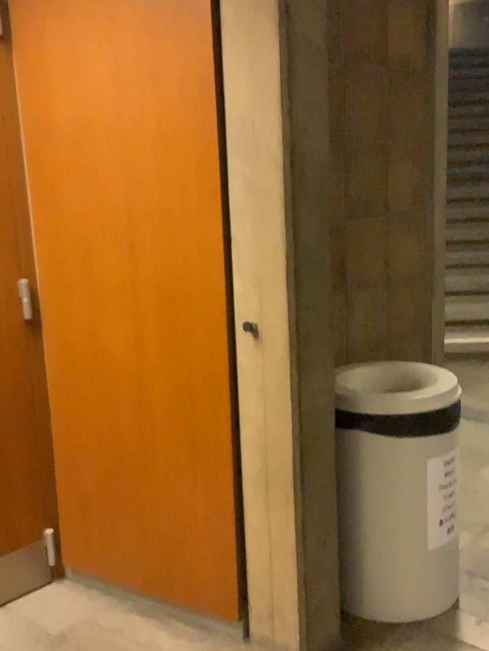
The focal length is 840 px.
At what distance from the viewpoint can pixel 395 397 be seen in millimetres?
2525

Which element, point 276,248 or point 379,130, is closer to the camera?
point 276,248

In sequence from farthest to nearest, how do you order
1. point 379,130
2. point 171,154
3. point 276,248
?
point 379,130
point 171,154
point 276,248

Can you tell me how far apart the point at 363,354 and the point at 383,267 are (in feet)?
1.08

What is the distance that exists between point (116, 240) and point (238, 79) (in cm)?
63

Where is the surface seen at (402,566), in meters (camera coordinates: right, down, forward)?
(0.49, 0.74, 2.58)

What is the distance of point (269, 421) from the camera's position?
7.65 ft

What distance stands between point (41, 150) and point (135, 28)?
534mm

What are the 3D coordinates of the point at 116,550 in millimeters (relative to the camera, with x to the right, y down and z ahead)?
(-425, 747, 2794)

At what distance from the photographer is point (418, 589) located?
8.60ft

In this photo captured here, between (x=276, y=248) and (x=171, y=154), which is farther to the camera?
(x=171, y=154)

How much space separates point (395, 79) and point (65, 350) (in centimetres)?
149

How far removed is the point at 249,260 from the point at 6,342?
95 centimetres

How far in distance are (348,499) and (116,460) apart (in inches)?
29.7

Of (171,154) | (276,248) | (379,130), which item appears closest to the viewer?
(276,248)

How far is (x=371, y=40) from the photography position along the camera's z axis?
285cm

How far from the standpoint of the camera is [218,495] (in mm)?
2491

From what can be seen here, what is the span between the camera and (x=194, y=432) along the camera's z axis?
251 cm

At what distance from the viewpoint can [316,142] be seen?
220cm

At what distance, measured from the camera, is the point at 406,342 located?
3.24 m

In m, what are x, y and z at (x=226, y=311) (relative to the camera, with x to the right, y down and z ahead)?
(-0.05, -0.04, 2.37)

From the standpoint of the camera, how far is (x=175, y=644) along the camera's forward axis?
2.54 m
